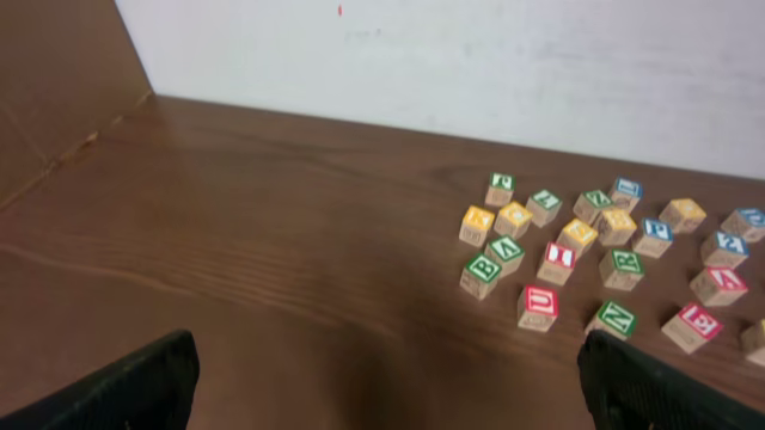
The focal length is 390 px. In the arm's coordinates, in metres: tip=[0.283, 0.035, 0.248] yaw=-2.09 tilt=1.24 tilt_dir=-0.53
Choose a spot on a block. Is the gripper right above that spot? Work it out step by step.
Block: pixel (691, 329)
Spot straight below the gripper: below the image
Offset right in the image ≈ 0.294 m
Offset up in the image ≈ 0.136 m
Image right, in the arm's axes = (cos(yaw), sin(yaw)) = (cos(-2.09), sin(-2.09)) = (-0.496, -0.868)
Image up, in the arm's axes = (-sin(yaw), cos(yaw)) = (0.868, -0.496)
Move = offset right × image right + offset up × image up = 0.294 × (-0.496, -0.868) + 0.136 × (0.868, -0.496) = (-0.028, -0.323) m
Target = tip + move = (0.283, 0.035) + (-0.028, -0.323) = (0.255, -0.288) m
Distance to move = √((-0.028)² + (-0.323)²) = 0.324 m
Lined up (within 0.02 m)? 0.324 ≥ 0.02, so no
